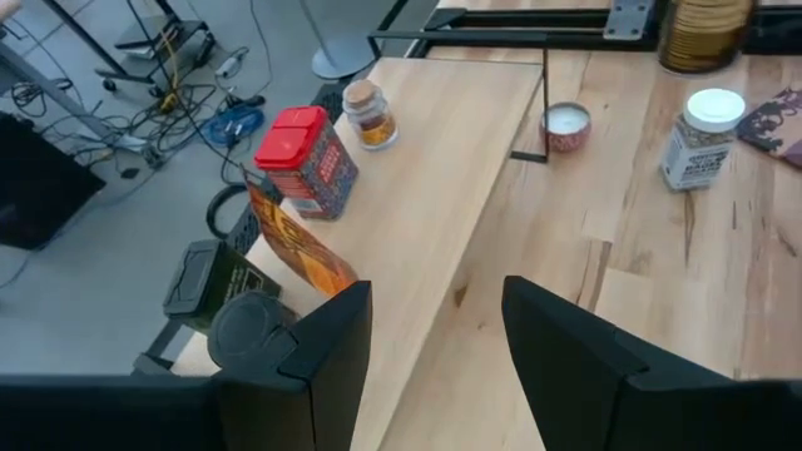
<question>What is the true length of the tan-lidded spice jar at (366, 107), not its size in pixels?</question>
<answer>Best guess, 6.6 centimetres.</answer>
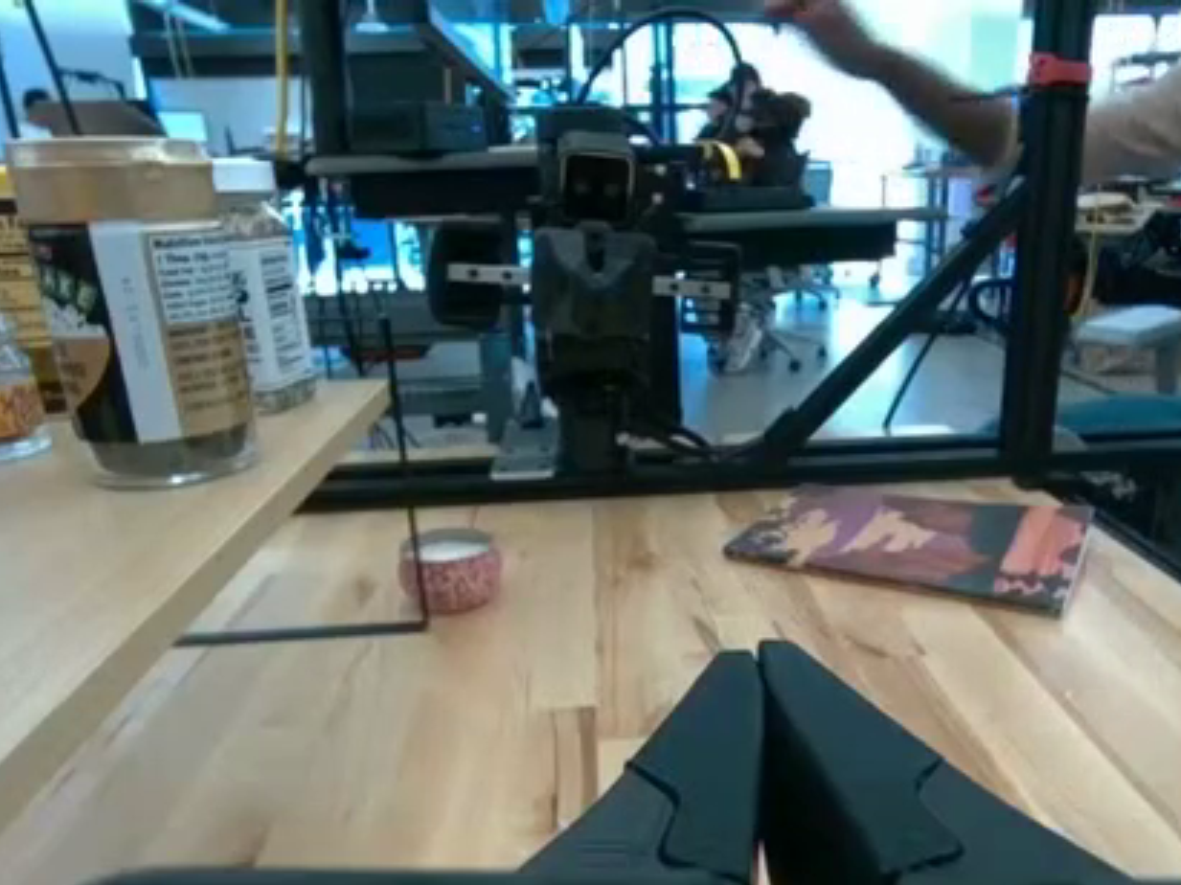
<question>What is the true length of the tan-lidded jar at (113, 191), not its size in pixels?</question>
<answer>Best guess, 11.9 centimetres.</answer>
